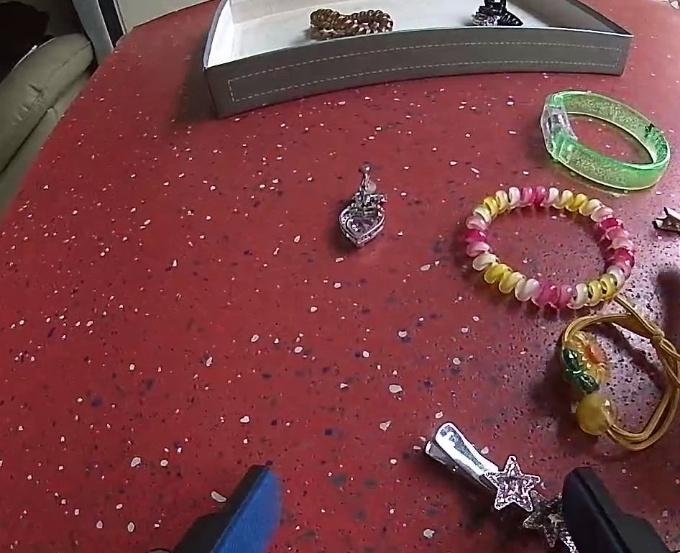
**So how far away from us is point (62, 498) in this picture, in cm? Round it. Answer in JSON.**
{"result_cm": 13}

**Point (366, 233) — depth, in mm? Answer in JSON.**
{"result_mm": 176}

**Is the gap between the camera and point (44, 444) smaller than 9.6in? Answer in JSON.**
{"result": true}

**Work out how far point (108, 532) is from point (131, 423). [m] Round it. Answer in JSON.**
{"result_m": 0.04}

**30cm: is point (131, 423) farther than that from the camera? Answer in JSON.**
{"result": false}

